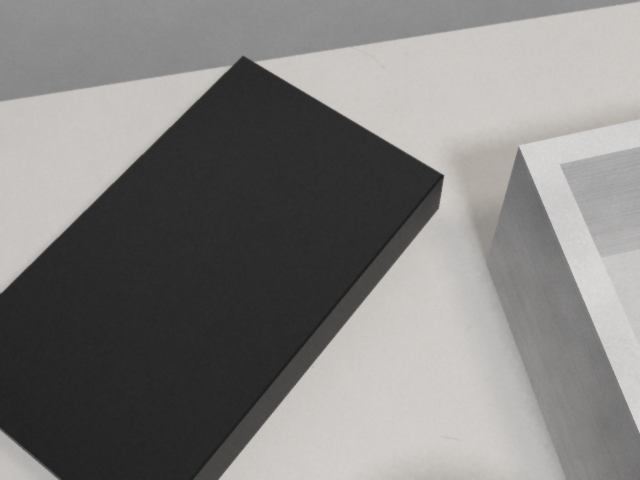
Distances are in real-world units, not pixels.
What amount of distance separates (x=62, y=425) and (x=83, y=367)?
0.77 inches

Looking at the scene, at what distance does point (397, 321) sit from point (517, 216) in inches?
2.50

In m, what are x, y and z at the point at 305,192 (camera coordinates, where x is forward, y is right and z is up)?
(0.330, -0.005, 0.017)

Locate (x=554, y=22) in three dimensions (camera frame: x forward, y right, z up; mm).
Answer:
(397, 100, 93)

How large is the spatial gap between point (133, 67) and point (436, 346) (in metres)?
0.260

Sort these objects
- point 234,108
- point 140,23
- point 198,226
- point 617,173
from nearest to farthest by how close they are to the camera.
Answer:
1. point 617,173
2. point 198,226
3. point 234,108
4. point 140,23

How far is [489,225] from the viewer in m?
0.349

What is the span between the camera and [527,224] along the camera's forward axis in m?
0.284

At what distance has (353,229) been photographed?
0.322 metres

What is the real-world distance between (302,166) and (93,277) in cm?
8.3

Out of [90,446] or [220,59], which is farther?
[220,59]

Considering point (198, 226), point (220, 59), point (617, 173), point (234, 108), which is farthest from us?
point (220, 59)

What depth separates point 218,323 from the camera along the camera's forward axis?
1.003 ft

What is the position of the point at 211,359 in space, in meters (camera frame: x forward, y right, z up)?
(0.299, -0.035, -0.038)

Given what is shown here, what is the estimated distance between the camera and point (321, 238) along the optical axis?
320mm

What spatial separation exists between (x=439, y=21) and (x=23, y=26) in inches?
8.63

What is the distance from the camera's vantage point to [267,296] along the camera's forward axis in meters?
0.310

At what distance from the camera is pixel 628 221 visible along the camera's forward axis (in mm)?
317

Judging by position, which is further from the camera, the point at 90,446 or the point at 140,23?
the point at 140,23

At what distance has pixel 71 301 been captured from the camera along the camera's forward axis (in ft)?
1.020

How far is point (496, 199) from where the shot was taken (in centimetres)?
35.5

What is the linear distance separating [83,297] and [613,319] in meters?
0.169
